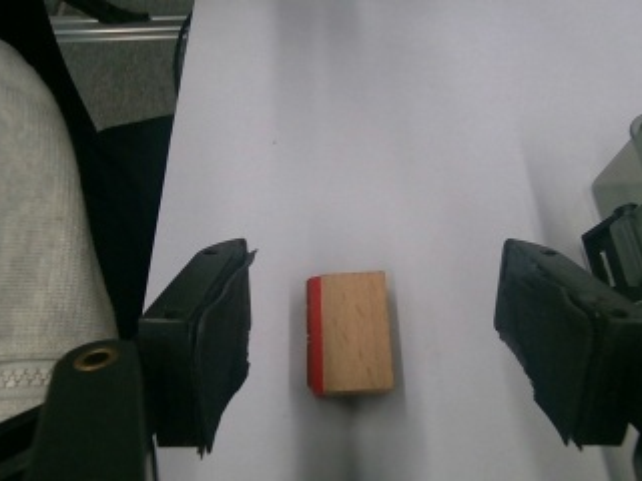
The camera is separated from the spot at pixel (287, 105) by 184 mm.
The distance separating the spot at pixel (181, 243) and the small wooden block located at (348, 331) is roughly 72 mm.
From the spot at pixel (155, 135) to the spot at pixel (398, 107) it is 195 mm.
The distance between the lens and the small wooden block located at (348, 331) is 130 mm.
